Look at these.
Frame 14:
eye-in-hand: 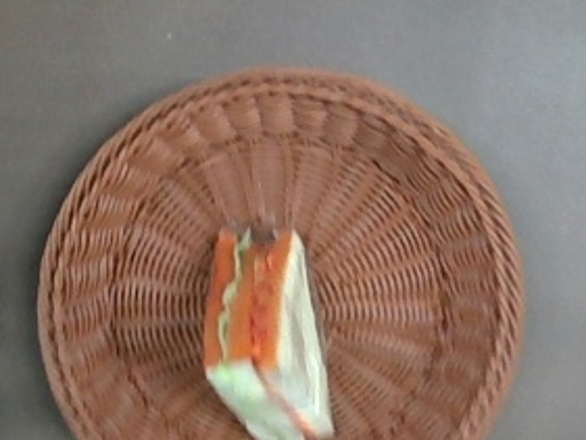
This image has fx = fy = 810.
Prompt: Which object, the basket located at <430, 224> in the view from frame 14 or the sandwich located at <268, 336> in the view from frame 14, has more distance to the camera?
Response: basket

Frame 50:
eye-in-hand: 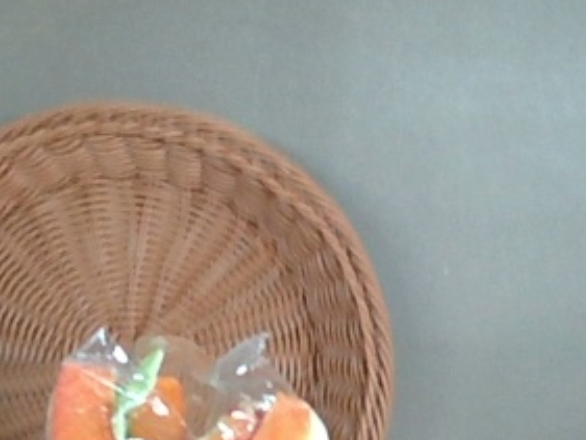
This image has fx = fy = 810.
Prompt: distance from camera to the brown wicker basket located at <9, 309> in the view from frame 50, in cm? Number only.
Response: 45.7

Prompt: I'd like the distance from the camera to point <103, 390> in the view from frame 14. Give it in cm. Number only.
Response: 50.5

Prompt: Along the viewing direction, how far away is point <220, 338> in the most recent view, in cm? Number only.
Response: 47.0

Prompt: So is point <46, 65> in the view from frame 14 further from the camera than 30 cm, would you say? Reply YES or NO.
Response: YES

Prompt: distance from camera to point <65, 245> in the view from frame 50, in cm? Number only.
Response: 45.7

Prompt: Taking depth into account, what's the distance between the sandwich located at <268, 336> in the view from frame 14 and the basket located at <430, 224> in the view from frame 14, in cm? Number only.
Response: 16.2

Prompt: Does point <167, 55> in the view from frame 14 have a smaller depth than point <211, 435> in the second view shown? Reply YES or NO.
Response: NO

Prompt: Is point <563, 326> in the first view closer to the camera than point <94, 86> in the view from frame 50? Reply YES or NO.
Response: NO

